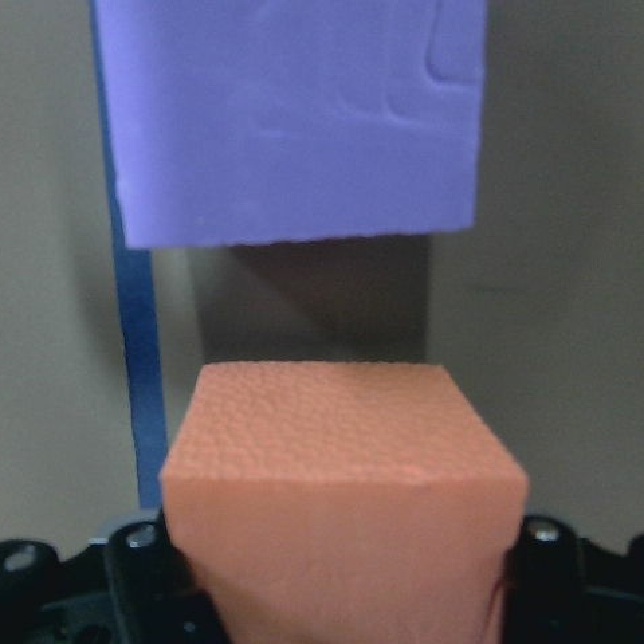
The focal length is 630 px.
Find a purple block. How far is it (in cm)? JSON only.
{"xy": [290, 121], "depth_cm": 9.6}
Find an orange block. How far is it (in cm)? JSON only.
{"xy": [344, 482], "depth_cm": 9.5}
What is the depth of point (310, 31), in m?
0.093
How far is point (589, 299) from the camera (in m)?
0.169
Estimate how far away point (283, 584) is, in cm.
10.1
